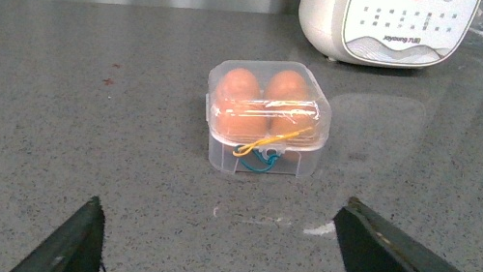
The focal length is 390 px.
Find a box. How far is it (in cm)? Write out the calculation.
Location: (268, 106)
Opposite edges: (206, 115), (329, 120)
Span in the image = sqrt((329 - 206)^2 + (120 - 115)^2) = 123 px
Actual span: about 9.9 cm
Distance from the camera = focal length * actual span / span in the image = 390 * 9.9 / 123 = 31.4 cm
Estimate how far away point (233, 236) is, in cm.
26.9
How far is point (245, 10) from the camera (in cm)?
74.5
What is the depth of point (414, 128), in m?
0.41
